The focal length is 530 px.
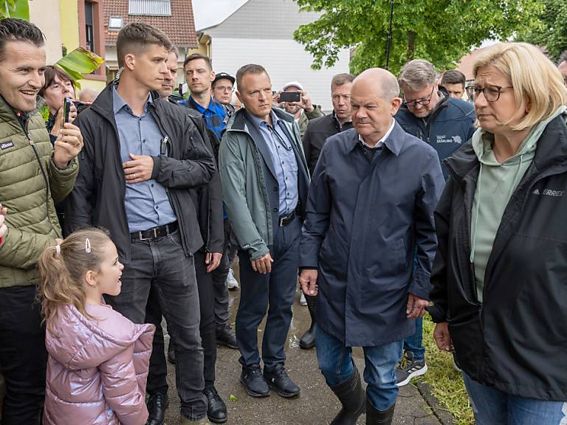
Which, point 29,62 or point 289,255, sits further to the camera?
point 289,255

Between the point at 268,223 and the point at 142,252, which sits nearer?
the point at 142,252

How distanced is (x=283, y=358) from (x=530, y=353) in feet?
7.39

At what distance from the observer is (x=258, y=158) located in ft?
12.4

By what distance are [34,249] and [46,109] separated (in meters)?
2.88

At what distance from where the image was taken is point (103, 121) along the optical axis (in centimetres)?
300

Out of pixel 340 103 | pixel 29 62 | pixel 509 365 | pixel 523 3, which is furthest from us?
pixel 523 3

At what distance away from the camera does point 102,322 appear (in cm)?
258

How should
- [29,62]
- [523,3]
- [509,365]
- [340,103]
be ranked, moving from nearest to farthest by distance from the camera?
[509,365] → [29,62] → [340,103] → [523,3]

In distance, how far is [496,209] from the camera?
220 centimetres

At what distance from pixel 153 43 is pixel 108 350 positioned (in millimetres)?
1798

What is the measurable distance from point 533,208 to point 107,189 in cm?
215

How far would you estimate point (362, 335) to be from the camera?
298 centimetres

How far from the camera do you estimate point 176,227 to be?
3.24 m

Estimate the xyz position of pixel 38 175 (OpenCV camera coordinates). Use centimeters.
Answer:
(-127, -19, 265)

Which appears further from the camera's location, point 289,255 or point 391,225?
point 289,255

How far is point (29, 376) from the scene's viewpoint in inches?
104

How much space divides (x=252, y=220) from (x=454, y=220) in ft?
5.70

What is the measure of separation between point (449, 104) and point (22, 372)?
13.3 feet

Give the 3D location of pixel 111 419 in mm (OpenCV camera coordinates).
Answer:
(-890, 1069, 2668)

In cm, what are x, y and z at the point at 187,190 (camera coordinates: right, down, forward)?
(-61, -14, 330)

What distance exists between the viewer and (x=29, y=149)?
2.62 metres

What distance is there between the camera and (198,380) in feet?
11.1
